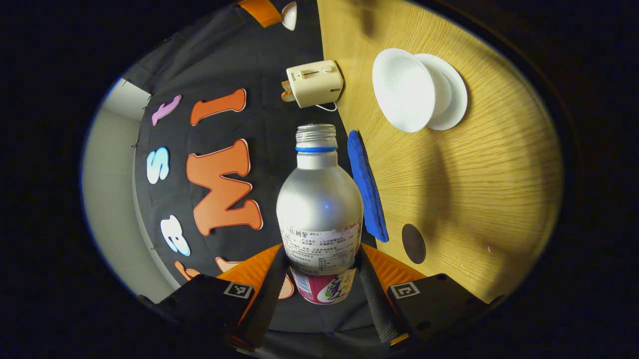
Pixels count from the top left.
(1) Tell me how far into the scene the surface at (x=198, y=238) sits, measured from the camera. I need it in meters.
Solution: Approximately 0.456m
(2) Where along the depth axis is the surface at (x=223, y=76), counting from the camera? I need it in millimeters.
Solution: Approximately 428mm
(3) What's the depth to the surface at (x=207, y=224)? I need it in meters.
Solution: Approximately 0.461m
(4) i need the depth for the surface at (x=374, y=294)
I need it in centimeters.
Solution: Approximately 6.5cm
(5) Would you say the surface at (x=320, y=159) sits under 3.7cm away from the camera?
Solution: No
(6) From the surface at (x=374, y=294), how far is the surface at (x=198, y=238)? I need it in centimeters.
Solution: Approximately 66.4cm
